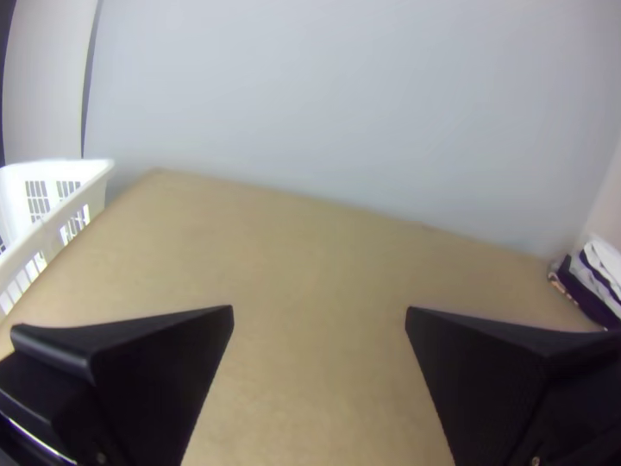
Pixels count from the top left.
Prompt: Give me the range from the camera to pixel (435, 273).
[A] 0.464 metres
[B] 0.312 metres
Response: A

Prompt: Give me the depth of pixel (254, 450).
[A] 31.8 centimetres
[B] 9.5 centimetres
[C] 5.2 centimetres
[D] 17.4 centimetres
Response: D

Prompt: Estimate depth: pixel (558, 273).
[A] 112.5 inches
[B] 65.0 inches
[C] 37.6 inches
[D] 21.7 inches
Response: D

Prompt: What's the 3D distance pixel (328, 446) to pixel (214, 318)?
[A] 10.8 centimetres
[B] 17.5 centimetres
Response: B

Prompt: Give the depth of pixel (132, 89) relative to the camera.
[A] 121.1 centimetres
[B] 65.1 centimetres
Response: B

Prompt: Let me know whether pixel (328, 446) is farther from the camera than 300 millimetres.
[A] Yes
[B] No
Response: B

